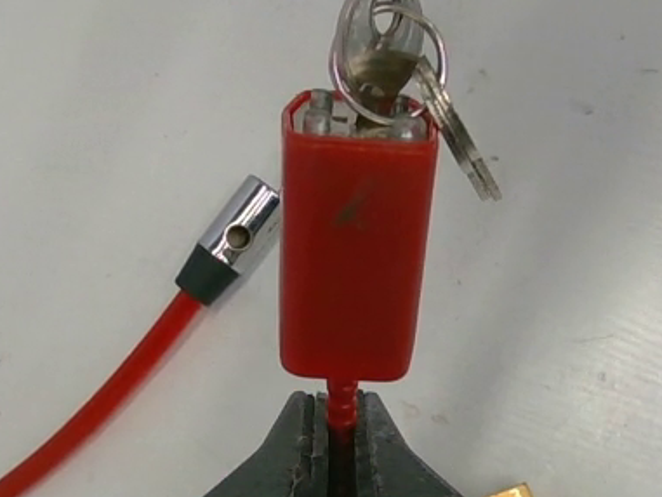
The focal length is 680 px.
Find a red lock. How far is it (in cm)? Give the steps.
Position in the image: (355, 192)
Endpoints: (282, 234), (426, 236)
Size in the image = sqrt((426 - 282)^2 + (236 - 234)^2) = 144 px
True size ≈ 1.7 cm
Depth = focal length * true size / size in the image = 680 * 1.7 / 144 = 8.0 cm
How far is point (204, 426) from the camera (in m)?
0.309
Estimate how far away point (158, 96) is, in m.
0.357
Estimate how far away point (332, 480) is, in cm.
9.3
